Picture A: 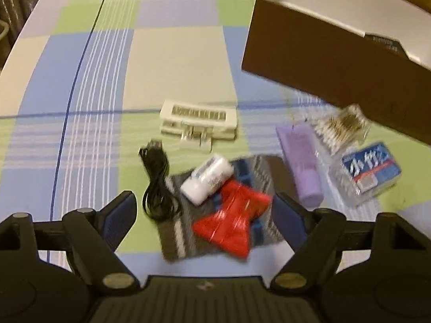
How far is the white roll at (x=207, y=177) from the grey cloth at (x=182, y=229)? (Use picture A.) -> 2.0 in
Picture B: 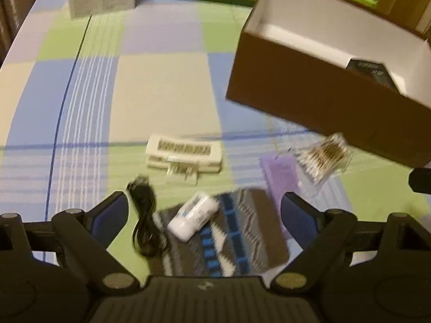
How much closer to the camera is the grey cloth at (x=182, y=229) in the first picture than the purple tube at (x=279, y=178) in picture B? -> 3.3 in
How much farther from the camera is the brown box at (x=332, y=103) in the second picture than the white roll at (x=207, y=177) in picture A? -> 3.9 in
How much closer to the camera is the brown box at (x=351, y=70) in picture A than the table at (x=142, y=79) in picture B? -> 3.7 in
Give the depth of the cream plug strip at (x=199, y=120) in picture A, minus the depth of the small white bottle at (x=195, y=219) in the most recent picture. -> 2.4 in
